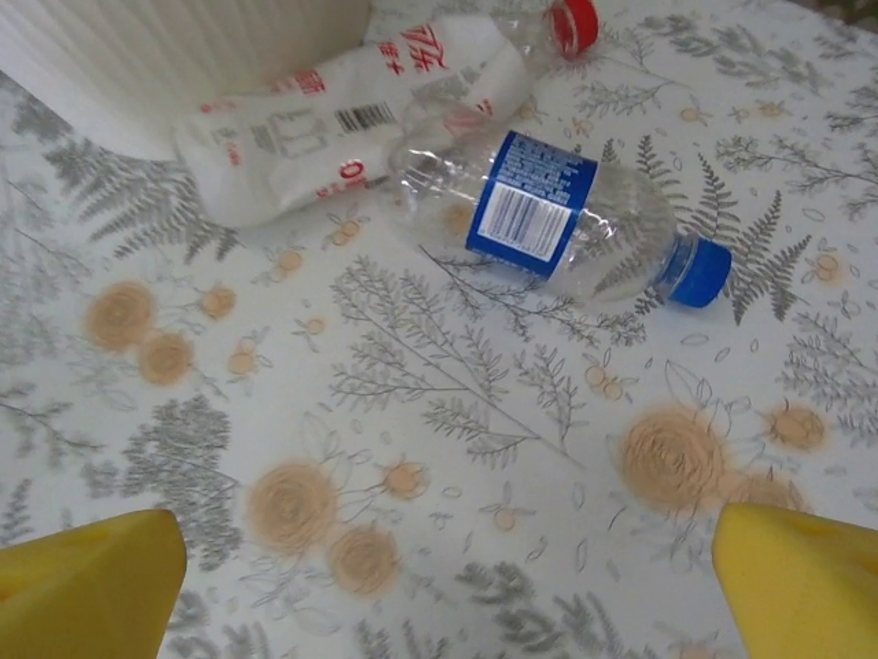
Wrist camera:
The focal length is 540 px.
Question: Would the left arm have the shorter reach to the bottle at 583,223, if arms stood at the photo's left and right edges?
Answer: no

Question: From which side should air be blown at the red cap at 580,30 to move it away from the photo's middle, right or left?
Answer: left

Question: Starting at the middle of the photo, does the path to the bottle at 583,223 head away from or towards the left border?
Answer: away from

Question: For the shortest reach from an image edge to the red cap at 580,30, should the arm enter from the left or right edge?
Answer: right

